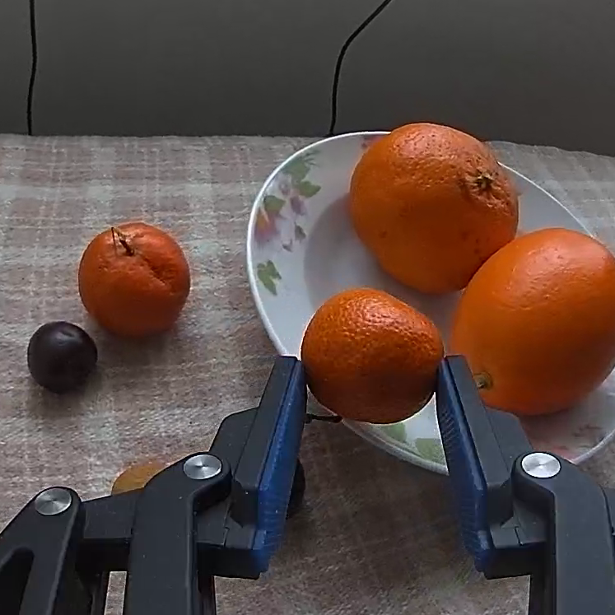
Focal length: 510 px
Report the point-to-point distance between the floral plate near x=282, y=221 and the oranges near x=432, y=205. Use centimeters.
approximately 5.9 cm
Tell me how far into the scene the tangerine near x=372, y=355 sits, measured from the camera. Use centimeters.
approximately 11.4 cm
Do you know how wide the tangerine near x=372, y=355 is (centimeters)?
approximately 3.3 cm
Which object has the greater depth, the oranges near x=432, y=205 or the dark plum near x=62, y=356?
the oranges
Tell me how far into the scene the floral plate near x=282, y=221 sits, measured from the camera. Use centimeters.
approximately 19.8 cm
